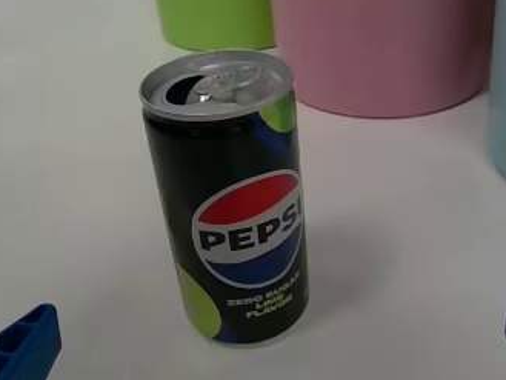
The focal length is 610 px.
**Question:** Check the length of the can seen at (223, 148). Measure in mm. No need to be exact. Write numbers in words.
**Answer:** one hundred eleven millimetres

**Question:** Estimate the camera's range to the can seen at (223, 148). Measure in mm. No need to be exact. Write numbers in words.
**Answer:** one hundred eighty-eight millimetres

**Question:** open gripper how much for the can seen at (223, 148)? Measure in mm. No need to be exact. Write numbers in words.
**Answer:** forty-eight millimetres

